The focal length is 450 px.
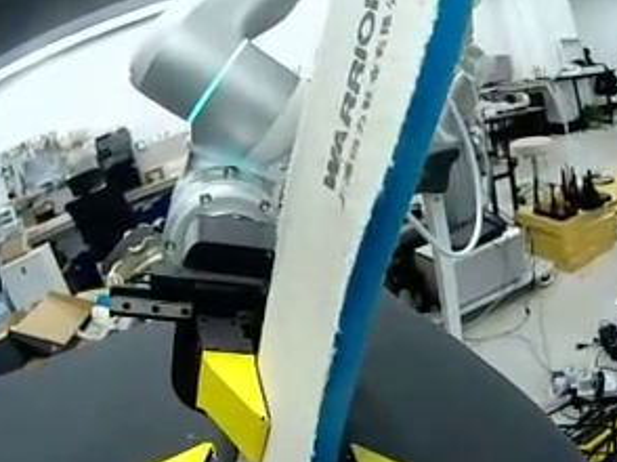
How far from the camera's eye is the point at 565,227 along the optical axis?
183.6 centimetres

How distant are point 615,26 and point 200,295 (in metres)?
7.935

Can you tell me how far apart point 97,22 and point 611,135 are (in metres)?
5.986

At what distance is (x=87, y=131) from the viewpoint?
4.354m

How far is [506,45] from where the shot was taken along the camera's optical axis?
530.1cm

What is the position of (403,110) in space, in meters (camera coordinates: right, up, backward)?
(0.016, 0.020, -0.071)

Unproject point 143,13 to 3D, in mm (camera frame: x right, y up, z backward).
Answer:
(-1740, 2442, -4222)

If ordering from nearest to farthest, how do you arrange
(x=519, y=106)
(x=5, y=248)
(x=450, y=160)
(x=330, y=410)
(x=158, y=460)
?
(x=330, y=410) → (x=158, y=460) → (x=450, y=160) → (x=519, y=106) → (x=5, y=248)

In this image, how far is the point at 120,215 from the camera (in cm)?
329.6

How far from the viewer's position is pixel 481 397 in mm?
289

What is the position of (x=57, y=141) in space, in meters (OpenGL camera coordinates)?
(-2.731, 1.068, -4.287)

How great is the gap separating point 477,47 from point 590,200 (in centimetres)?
106.3

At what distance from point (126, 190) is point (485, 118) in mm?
3366

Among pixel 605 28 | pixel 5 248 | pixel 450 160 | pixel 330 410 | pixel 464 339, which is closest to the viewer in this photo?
pixel 330 410

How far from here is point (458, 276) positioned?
1.650m

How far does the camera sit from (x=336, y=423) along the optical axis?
8.3 cm

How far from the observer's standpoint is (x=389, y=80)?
0.078m

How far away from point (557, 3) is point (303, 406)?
7.238 m

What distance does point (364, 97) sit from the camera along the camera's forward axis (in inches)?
3.44

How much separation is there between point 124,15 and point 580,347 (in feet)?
15.818

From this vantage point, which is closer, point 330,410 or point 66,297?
point 330,410

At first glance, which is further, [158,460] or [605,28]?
[605,28]
